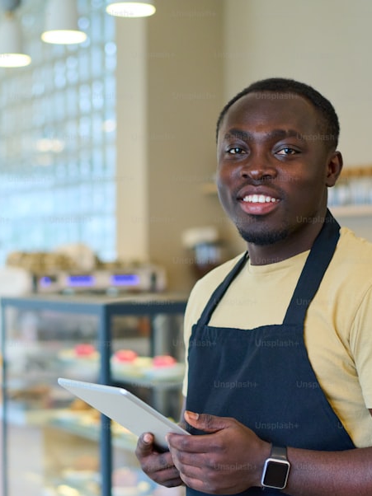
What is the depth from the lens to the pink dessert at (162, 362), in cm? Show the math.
Edges: (152, 362), (176, 360)
Real size parallel to the image plane ≈ 7.9 cm
Size in the image = √((176 − 152)² + (362 − 360)²) = 24 px
Focal length ≈ 890 px
Depth = focal length × real size ÷ size in the image = 890 × 7.9 ÷ 24 = 293.0 cm
